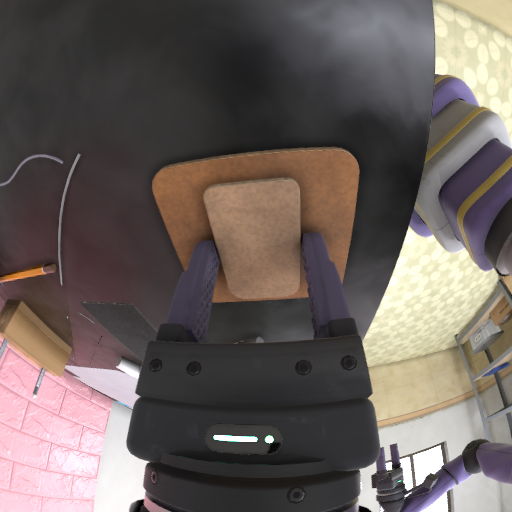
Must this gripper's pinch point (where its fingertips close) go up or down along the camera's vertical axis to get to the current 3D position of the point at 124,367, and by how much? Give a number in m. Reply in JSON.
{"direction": "down", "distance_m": 0.148}

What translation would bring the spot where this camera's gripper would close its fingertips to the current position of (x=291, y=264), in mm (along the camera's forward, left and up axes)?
(3, -18, -9)

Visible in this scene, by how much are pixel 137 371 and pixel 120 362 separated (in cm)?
2.7

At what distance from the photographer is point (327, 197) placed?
0.360ft

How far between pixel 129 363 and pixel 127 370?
0.010 metres

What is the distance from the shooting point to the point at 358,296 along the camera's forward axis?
168 millimetres

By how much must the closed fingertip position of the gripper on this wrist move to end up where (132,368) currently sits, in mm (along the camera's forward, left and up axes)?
(134, 163, -152)

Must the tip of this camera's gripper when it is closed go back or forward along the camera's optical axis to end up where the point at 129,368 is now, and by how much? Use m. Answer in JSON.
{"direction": "forward", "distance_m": 0.131}

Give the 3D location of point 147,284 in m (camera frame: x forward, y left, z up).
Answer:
(0.165, 0.080, -0.021)

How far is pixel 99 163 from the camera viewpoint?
0.101 m

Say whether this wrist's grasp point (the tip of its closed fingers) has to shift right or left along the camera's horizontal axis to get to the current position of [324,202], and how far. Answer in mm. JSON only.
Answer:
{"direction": "right", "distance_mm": 31}

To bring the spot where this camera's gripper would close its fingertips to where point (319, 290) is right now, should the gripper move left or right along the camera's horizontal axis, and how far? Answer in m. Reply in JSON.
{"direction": "right", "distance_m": 0.024}

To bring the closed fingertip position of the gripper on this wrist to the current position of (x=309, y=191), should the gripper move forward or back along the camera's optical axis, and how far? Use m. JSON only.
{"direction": "back", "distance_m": 0.022}

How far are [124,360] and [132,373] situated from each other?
0.021 m

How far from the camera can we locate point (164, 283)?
6.41 inches

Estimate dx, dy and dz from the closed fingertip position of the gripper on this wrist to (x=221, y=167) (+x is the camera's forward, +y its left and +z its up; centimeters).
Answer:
(-2.9, 1.7, 3.5)

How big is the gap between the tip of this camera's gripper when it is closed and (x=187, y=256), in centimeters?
4.3

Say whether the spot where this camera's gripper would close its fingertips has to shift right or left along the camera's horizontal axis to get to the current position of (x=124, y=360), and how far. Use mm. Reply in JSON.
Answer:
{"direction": "left", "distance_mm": 172}

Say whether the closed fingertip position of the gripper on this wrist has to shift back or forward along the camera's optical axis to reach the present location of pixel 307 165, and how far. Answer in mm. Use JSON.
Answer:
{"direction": "back", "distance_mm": 31}

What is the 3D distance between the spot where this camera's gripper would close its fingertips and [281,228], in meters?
0.019
